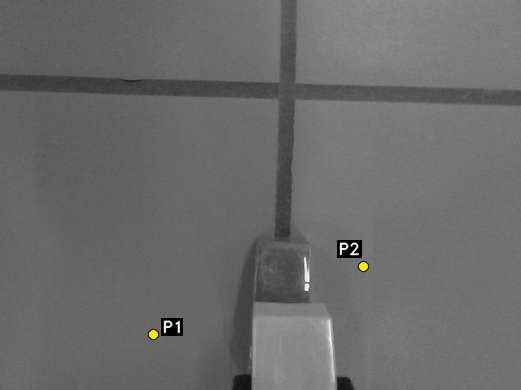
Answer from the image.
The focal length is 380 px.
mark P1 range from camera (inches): 9.1
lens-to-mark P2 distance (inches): 9.1
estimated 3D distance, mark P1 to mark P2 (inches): 5.4
